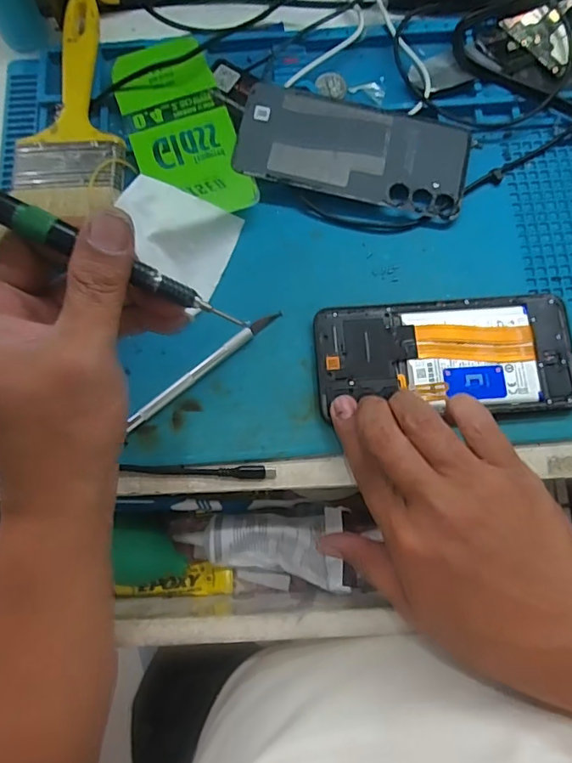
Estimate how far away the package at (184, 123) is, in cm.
35.1
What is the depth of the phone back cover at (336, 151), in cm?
35.0
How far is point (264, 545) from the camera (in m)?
0.356
